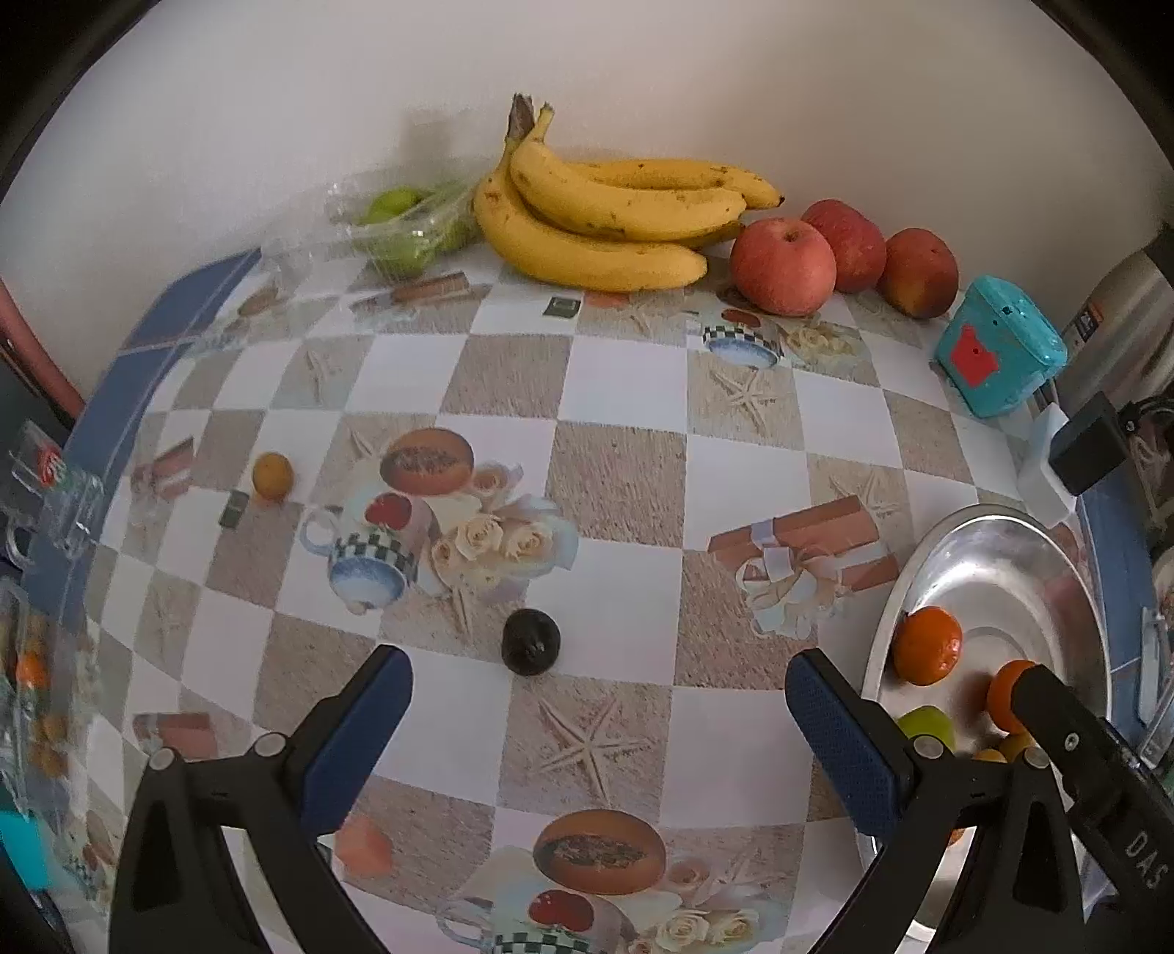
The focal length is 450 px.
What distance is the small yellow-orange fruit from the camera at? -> About 19.9cm
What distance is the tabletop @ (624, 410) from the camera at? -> About 23.1cm
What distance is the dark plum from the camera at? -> About 16.4cm
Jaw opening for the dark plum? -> About 2.3cm
